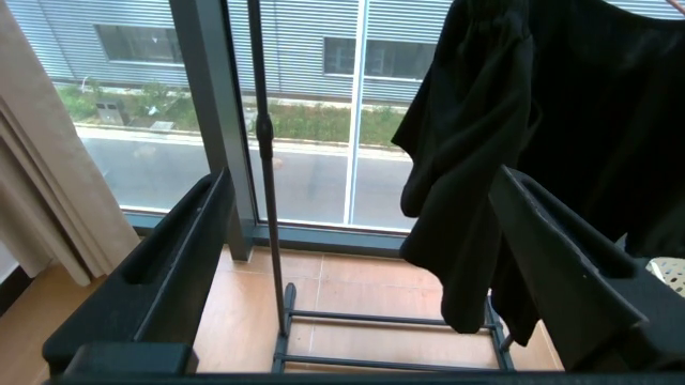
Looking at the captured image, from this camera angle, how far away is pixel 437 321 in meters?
1.31

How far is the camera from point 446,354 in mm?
1249

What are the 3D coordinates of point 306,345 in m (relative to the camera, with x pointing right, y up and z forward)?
(-0.117, -0.557, 1.246)

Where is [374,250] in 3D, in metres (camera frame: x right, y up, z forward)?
(0.156, -0.266, 1.564)

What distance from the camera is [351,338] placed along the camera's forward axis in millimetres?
1276

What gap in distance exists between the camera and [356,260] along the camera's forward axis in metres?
1.57

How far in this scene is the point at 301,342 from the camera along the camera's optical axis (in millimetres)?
1256

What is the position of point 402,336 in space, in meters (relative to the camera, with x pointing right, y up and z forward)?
(0.237, -0.541, 1.293)

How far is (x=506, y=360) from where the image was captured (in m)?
1.22

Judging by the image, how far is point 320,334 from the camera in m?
1.28

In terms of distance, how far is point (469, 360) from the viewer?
4.051 feet

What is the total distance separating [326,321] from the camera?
4.349 ft
